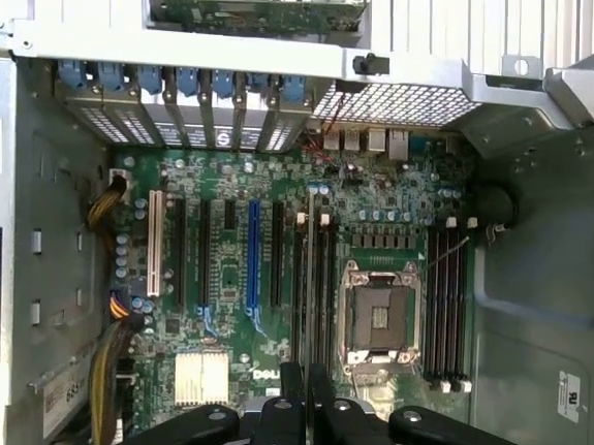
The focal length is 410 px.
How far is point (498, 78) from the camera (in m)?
0.234
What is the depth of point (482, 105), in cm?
27.6
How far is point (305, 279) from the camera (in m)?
0.355
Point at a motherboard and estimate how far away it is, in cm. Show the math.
Location: (257, 262)
Endpoints: (110, 288), (431, 277)
Apparent size = √((431 - 110)² + (288 - 277)²) = 321 px
Real size ≈ 28.2 cm
Distance = focal length × real size / apparent size = 410 × 28.2 / 321 = 36.0 cm
